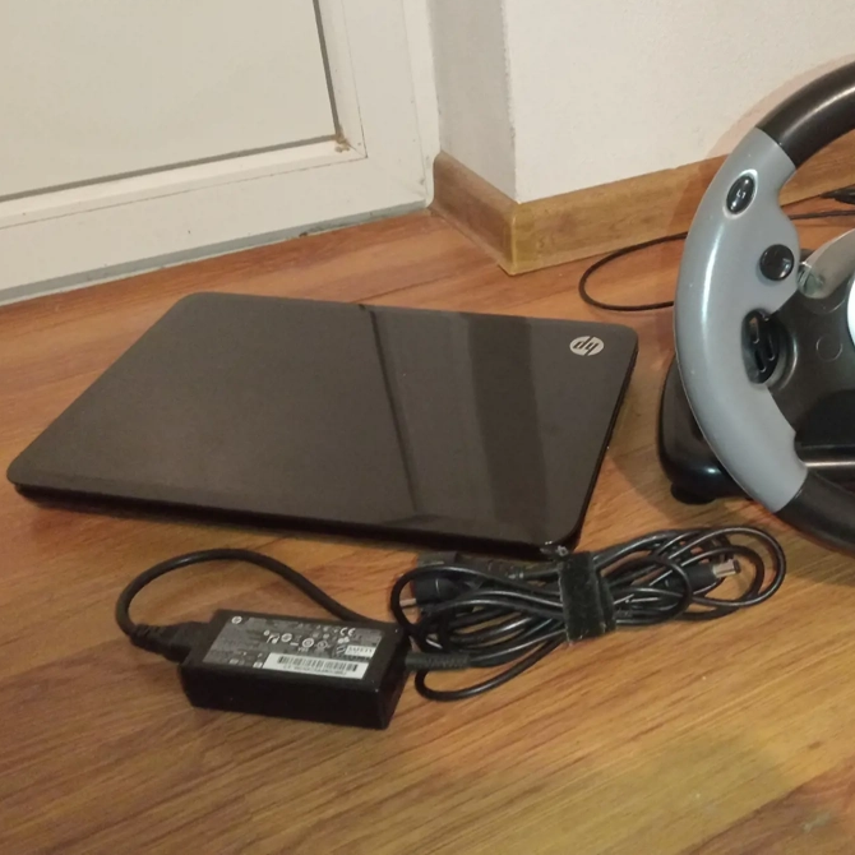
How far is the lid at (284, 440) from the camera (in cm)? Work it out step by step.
Endpoints: (42, 432), (599, 475)
Actual size ≈ 39.5 cm
Apparent size = √((599 - 42)² + (475 - 432)²) = 559 px
Focal length ≈ 1030 px
Depth = focal length × actual size / apparent size = 1030 × 39.5 / 559 = 72.8 cm
